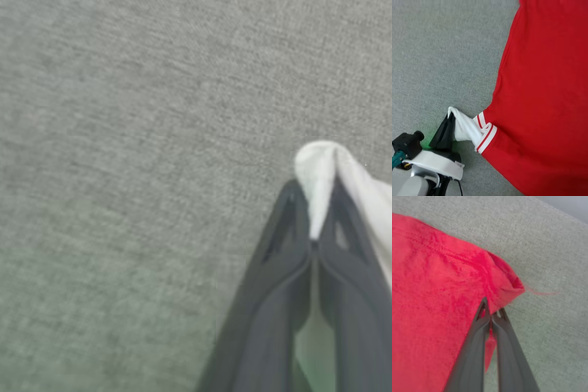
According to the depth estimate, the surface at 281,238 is 8.5 centimetres from the camera.
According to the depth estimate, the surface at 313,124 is 11.3 centimetres from the camera.
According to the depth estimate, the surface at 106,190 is 10.6 centimetres from the camera.
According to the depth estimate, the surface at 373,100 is 11.7 centimetres from the camera.
